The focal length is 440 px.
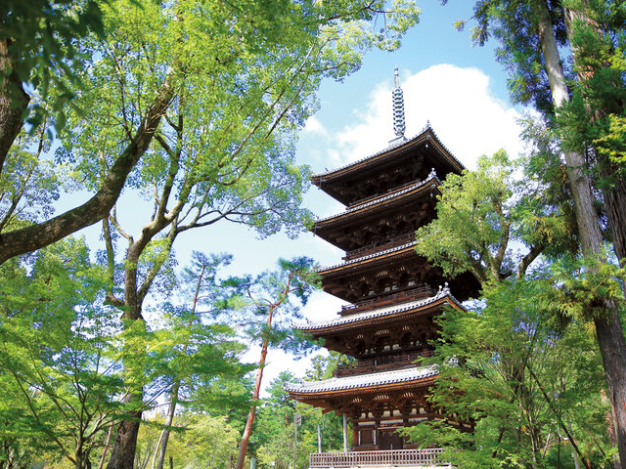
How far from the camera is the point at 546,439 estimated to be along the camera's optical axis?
11.6m

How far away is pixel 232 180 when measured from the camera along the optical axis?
27.4 ft

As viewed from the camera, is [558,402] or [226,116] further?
[558,402]

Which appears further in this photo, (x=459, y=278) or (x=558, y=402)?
(x=459, y=278)

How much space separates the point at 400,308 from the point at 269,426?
18.9 metres

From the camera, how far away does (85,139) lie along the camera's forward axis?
24.3 feet

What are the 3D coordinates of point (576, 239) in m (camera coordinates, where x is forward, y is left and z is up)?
(9.08, -5.48, -0.11)

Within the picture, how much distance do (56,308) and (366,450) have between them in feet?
32.7

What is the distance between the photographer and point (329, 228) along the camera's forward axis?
17895mm

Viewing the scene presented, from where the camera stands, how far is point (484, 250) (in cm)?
1143

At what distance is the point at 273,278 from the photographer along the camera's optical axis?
19.4 metres

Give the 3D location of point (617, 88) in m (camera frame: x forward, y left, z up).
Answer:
(5.47, -3.82, 1.84)

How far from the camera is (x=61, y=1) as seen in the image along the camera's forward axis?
2.33m

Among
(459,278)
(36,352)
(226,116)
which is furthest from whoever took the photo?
(459,278)

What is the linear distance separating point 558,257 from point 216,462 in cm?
2274

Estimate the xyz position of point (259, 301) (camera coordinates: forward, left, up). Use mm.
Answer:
(18905, 2262, -2851)

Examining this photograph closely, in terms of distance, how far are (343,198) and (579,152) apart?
1356cm

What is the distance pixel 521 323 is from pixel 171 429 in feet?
22.4

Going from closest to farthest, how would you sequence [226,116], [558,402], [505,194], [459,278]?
1. [226,116]
2. [558,402]
3. [505,194]
4. [459,278]

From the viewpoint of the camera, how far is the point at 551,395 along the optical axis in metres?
9.37

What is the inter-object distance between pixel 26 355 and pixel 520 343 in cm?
833

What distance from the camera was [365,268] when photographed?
51.5 ft

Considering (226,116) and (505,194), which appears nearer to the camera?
(226,116)
